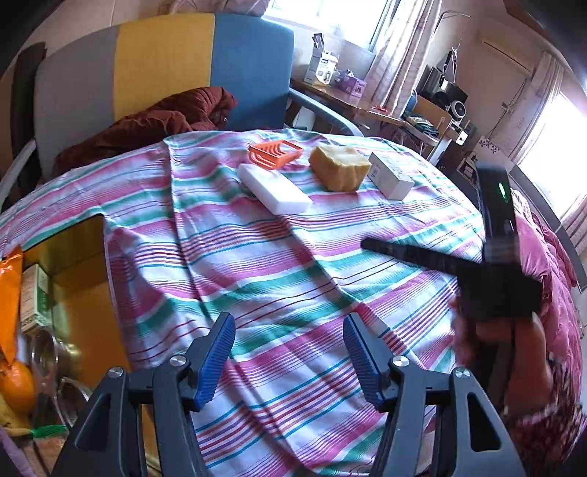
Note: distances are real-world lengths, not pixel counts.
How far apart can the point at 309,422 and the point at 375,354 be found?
0.368 feet

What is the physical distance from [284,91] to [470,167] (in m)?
2.417

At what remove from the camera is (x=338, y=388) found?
0.535 feet

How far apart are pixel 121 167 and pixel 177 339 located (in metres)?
0.292

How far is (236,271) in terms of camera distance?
210mm

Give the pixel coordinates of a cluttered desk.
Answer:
(367,106)

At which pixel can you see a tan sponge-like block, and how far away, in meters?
[339,167], 0.313 meters

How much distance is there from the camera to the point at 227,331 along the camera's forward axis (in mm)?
105

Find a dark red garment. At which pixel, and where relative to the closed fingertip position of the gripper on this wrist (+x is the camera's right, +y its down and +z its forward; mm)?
(147, 125), offset (-338, -347, 261)

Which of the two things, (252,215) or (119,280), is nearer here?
(119,280)

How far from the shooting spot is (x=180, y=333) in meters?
0.149

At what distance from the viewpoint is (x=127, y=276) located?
177 millimetres

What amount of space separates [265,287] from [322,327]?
0.065 meters

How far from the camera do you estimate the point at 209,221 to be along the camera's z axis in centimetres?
23.5

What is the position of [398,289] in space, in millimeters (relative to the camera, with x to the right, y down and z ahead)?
(135, 41, 253)

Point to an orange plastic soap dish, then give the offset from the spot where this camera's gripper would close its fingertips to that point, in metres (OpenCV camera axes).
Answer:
[275,154], offset (-0.019, -0.183, 0.175)

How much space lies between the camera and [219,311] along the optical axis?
0.187m

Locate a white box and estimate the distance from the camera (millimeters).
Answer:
(391,180), 374 millimeters

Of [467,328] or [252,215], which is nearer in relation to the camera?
[467,328]

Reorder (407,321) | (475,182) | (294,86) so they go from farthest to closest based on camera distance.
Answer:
(475,182) → (294,86) → (407,321)

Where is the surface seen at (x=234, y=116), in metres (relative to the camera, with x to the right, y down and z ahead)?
(-0.226, -0.574, 0.782)

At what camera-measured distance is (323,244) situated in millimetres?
262

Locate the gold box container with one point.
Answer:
[79, 264]
